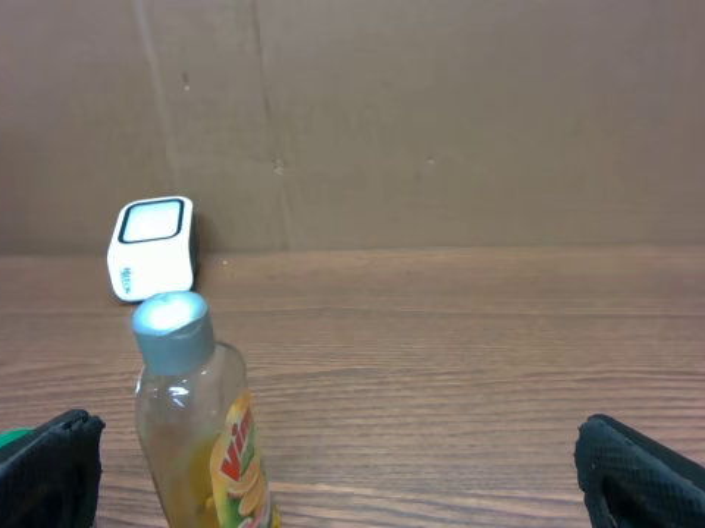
With respect to the fingers, the bottle seen at (196, 424) is located on the left.
In the pointing direction, the distance still to close between the jaws and the bottle seen at (196, 424) is 83 mm.
